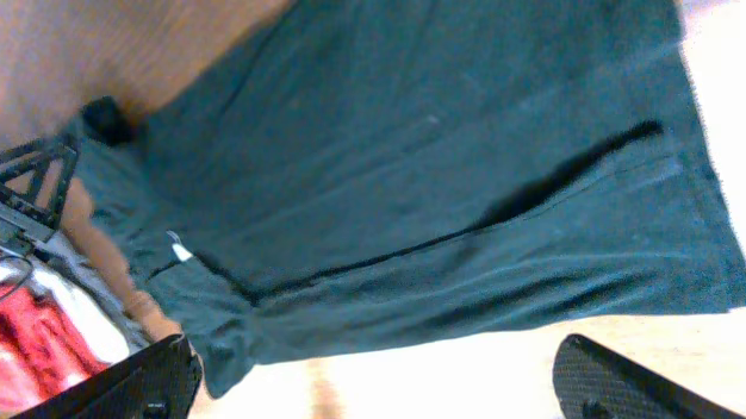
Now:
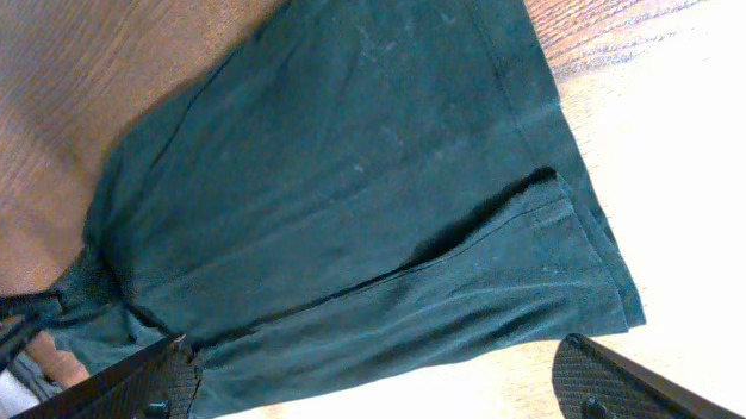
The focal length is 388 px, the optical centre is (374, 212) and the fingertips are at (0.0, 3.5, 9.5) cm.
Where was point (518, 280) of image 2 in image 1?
[601, 248]
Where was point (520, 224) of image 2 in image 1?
[611, 185]
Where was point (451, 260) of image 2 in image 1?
[524, 222]
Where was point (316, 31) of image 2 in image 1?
out of view
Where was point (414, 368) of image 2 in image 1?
[476, 332]
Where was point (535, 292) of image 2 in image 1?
[619, 261]
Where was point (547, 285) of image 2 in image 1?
[634, 254]
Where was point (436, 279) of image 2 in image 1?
[506, 242]
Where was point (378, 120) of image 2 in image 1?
[459, 65]
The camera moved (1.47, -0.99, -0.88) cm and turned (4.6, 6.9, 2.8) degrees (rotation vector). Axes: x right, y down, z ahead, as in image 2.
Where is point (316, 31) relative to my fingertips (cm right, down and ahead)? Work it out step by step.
Match in image 1: out of view, so can't triangulate
Estimated depth: about 21.7 cm
Right of the camera = (x - centre x) * depth / focal length = (316 - 374) * 21.7 / 388 = -3.2 cm
Down from the camera = (y - centre y) * depth / focal length = (31 - 212) * 21.7 / 388 = -10.1 cm
Offset = (right, down, depth) - fingertips = (-3.2, -10.1, 21.7) - (0.0, 3.5, 9.5) = (-3.2, -13.6, 12.2) cm
Would the fingertips close on that exact spot? no
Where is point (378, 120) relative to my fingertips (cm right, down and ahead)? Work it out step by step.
Match in image 1: (459, 65)
Lens distortion: small
With the camera's turn undone = (459, 65) rotated by (-4.6, -6.9, -2.8) degrees = (403, 99)
Parallax in x = 403 - 378 = 25 px
Pixels from centre = 403 - 374 = 29 px
Depth = (focal length * move right - pixels from centre * move ahead) / parallax = (388 * 1.47 - 29 * (-0.88)) / 25 = (570.36 - (-25.52)) / 25 = 595.88 / 25 = 23.8 cm
Right of the camera = (x - centre x) * depth / focal length = (378 - 374) * 23.8 / 388 = 0.2 cm
Down from the camera = (y - centre y) * depth / focal length = (120 - 212) * 23.8 / 388 = -5.6 cm
Offset = (right, down, depth) - fingertips = (0.2, -5.6, 23.8) - (0.0, 3.5, 9.5) = (0.2, -9.1, 14.3) cm
Would the fingertips close on that exact spot? no
